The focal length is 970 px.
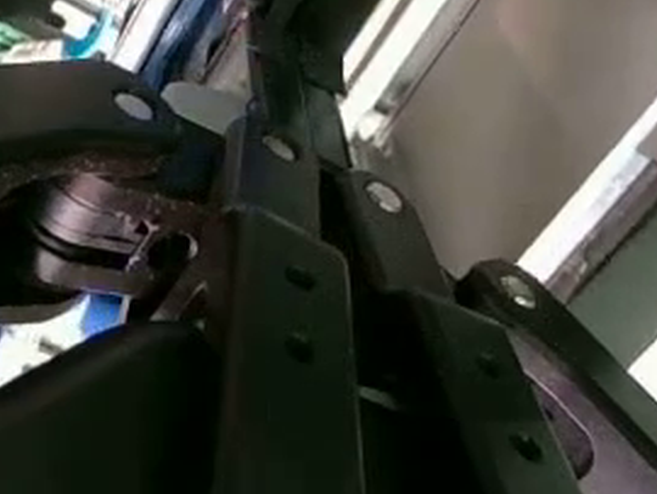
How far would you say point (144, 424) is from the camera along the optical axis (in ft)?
0.259

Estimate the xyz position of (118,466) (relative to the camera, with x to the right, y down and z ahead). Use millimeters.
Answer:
(-16, 17, 74)

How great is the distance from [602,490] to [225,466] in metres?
0.057

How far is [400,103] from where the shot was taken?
0.334 m

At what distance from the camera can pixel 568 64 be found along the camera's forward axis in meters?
0.241

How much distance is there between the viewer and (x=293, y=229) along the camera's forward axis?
100mm

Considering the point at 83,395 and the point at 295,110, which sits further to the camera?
the point at 295,110

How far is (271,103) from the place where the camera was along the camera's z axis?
0.132 metres

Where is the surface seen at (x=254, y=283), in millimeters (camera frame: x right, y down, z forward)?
(-7, 3, 89)

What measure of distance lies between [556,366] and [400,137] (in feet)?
0.715

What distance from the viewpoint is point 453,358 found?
0.097 m

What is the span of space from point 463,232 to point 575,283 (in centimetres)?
8.5

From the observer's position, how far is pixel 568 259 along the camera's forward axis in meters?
0.174

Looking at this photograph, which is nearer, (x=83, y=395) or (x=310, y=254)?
(x=83, y=395)

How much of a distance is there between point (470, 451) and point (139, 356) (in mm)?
30

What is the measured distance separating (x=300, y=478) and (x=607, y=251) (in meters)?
0.110

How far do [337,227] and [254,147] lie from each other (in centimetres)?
1.6

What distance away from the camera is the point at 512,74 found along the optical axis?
10.59 inches

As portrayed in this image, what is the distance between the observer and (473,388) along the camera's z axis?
0.094 m

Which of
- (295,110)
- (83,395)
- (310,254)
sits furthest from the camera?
(295,110)

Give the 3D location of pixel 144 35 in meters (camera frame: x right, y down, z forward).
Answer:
(-0.033, -0.038, 0.168)

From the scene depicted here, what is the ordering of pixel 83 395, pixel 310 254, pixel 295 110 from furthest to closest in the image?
1. pixel 295 110
2. pixel 310 254
3. pixel 83 395
